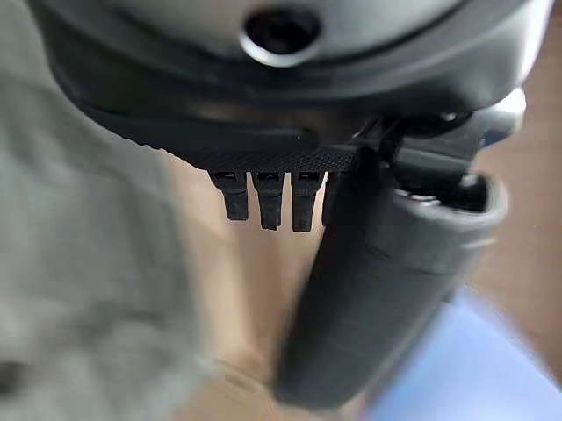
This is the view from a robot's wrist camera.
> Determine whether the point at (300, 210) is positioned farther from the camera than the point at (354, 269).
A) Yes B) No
A
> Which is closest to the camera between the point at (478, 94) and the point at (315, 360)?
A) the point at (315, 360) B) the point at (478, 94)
B
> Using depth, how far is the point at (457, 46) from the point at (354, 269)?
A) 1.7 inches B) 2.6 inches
A
